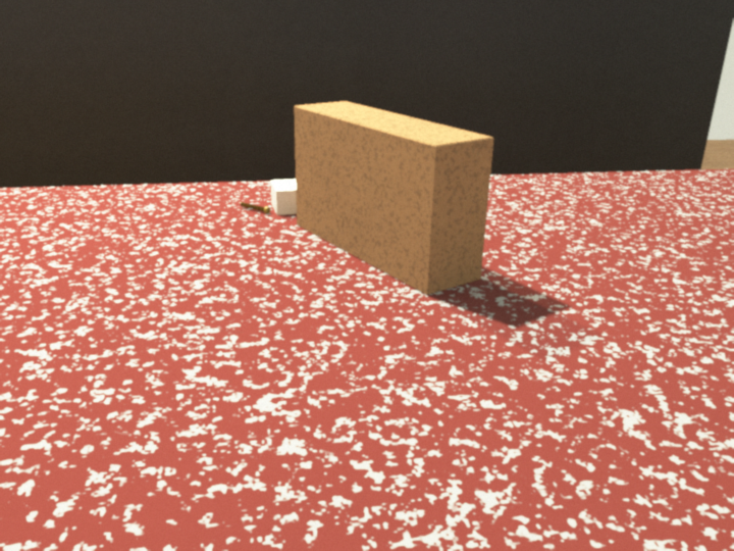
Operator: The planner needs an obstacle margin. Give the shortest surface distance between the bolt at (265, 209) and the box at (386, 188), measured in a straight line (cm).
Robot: 3.9
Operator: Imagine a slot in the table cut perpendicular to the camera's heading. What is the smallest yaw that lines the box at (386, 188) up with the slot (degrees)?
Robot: 54
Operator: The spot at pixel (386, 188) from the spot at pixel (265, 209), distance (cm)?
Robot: 16.9
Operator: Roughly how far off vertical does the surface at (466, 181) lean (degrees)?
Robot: 0
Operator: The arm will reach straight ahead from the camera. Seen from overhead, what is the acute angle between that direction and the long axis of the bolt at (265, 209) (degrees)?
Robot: 58
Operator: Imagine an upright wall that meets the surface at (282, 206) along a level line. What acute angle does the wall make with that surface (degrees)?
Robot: 0
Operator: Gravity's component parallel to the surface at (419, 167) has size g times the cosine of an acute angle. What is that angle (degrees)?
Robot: 0
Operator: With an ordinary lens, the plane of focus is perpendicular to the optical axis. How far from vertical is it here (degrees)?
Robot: 23
